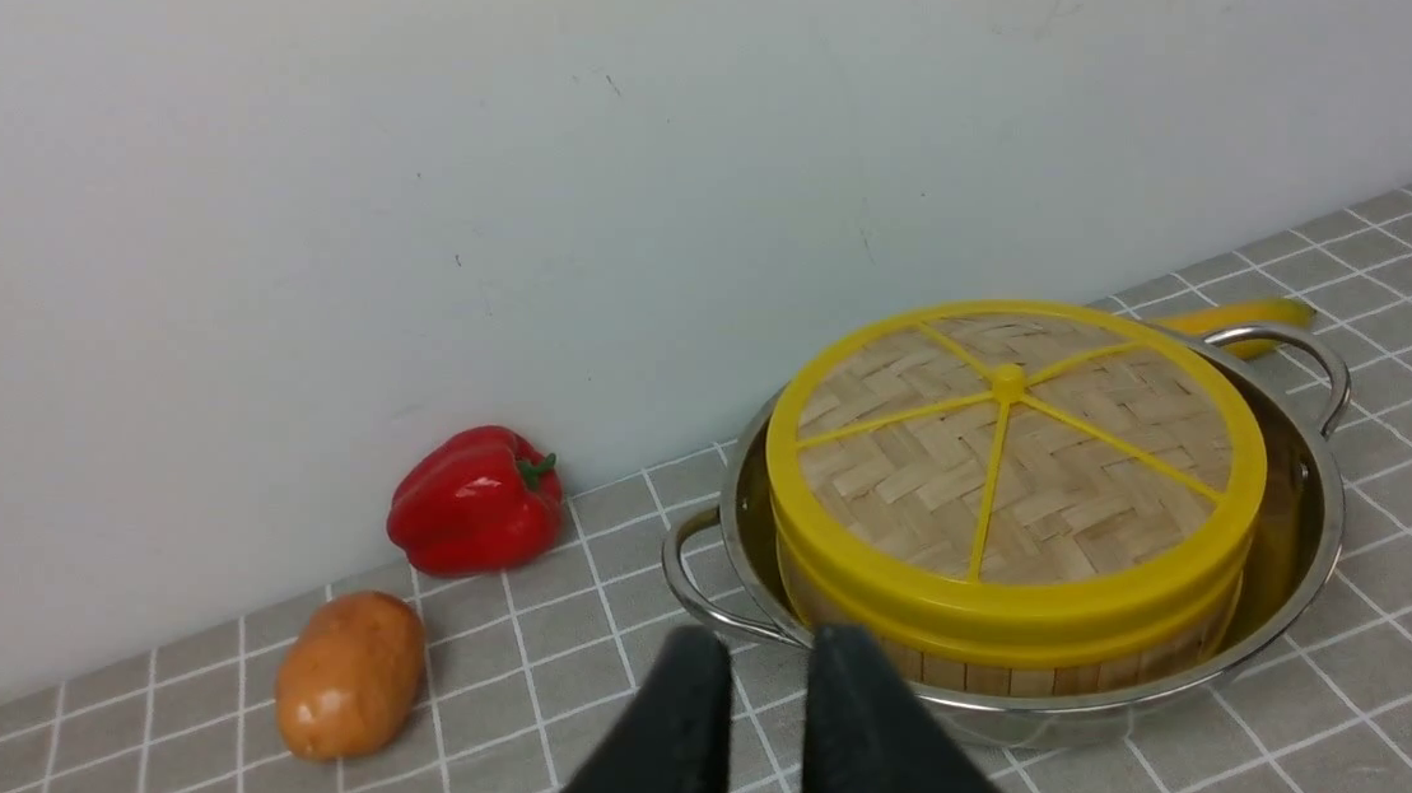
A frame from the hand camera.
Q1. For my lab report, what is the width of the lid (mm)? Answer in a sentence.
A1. The breadth of the lid is about 209 millimetres.

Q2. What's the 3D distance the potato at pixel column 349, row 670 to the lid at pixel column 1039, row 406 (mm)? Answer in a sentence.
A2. From the potato at pixel column 349, row 670 to the lid at pixel column 1039, row 406 it is 335 millimetres.

